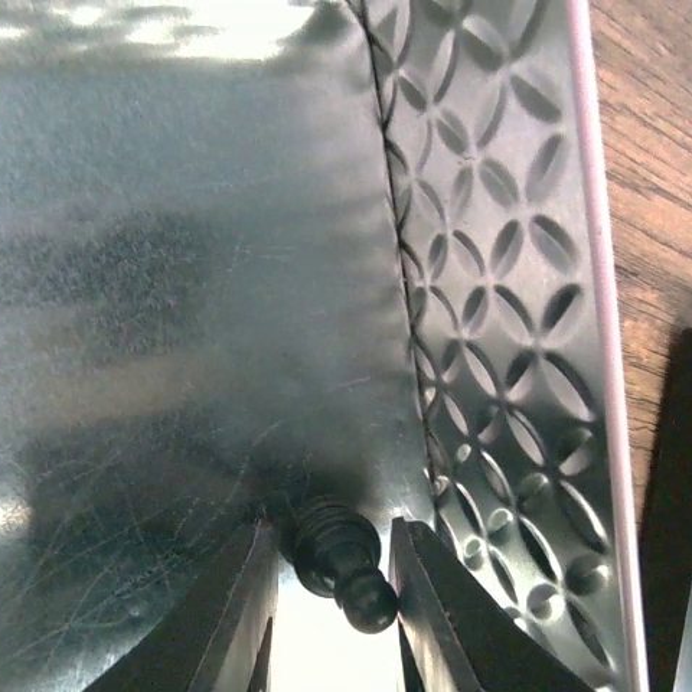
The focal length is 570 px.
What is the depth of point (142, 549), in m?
0.092
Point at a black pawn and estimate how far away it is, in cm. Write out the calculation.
Location: (339, 548)
Opposite edges: (322, 595), (375, 531)
Span in pixels = √((375 − 322)² + (595 − 531)²) = 83 px
Real span ≈ 1.4 cm
Distance from the camera = focal length × real span ÷ span in pixels = 570 × 1.4 ÷ 83 = 9.6 cm
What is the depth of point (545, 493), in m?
0.078
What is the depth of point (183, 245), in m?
0.089
